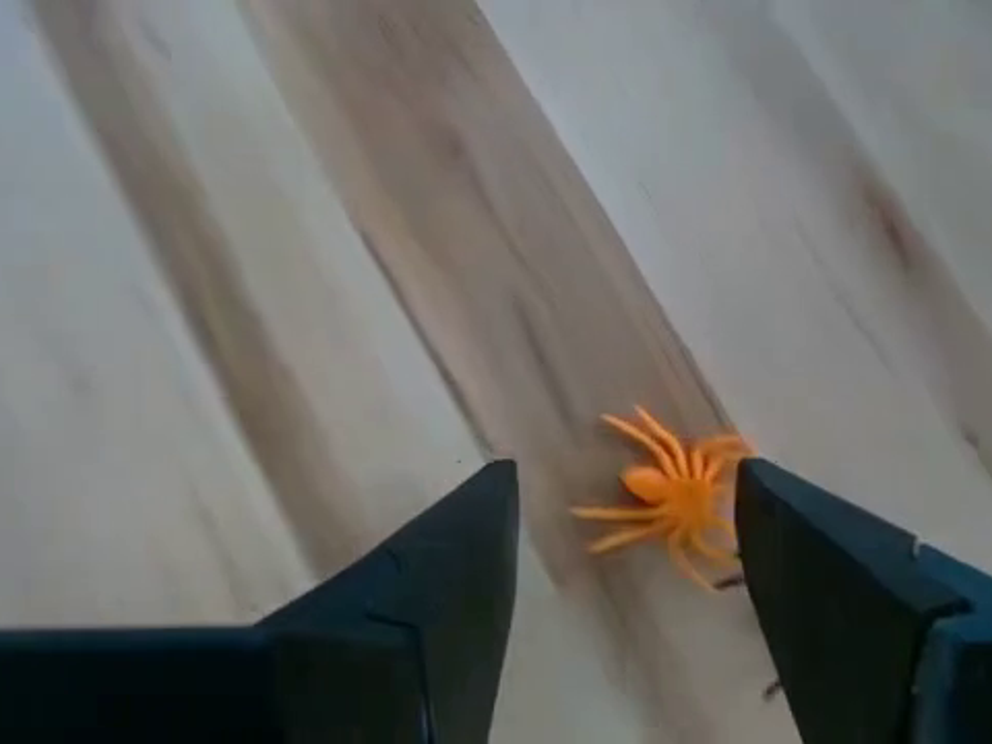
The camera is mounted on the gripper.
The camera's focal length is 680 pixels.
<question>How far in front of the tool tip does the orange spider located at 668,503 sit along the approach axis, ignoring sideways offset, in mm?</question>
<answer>Around 10 millimeters to go.</answer>
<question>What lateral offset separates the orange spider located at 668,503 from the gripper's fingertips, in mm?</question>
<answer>Roughly 7 millimeters right.</answer>
